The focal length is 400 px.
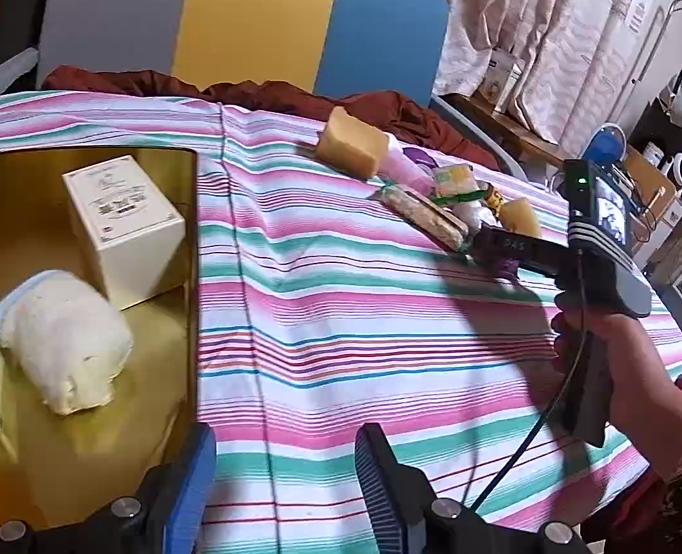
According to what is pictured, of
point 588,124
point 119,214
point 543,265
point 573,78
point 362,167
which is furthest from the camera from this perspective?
point 588,124

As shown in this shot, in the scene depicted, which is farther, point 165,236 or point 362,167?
point 362,167

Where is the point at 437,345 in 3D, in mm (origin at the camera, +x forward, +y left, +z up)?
(277, -71, -48)

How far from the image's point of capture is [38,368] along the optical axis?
13.0 cm

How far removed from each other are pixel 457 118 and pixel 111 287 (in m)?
1.075

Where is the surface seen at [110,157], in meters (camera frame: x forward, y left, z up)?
(0.252, 0.169, 0.096)

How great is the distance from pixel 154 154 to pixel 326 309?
0.561 ft

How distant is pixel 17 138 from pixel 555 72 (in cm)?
173.1

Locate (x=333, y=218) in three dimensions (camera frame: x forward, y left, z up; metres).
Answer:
(0.351, 0.006, 0.052)

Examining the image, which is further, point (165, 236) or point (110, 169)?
point (110, 169)

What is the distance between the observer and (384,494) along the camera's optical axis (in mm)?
82

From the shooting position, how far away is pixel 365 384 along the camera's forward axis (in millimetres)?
230

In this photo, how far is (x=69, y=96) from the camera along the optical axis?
1.307 feet

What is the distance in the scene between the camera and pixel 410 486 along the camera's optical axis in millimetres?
84

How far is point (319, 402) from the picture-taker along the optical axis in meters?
0.210

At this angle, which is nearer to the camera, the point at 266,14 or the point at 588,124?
the point at 266,14

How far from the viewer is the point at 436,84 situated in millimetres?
1277

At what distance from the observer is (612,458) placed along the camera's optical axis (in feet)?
0.859

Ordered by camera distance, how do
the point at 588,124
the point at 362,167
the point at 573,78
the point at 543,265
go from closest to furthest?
1. the point at 543,265
2. the point at 362,167
3. the point at 573,78
4. the point at 588,124

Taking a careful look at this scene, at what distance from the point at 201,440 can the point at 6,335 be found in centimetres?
12.9

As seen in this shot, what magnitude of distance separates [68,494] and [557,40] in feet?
5.636

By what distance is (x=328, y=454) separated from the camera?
188 mm

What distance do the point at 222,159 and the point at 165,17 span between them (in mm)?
733
